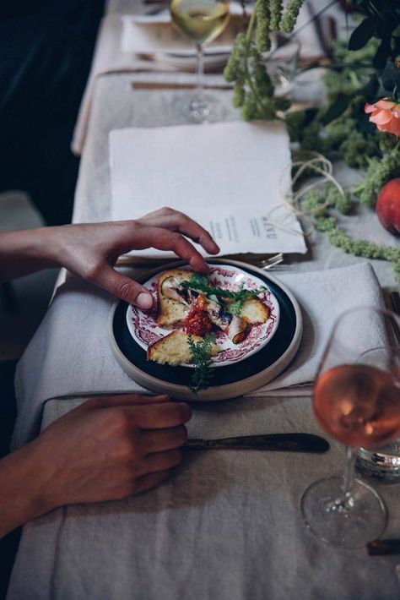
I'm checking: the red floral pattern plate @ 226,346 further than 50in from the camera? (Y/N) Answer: N
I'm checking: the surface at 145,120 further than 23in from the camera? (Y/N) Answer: Y
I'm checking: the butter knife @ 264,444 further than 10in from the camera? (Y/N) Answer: Y
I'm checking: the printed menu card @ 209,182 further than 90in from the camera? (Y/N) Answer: N
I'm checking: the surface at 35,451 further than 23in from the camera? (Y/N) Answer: Y
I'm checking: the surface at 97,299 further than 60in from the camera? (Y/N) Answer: N
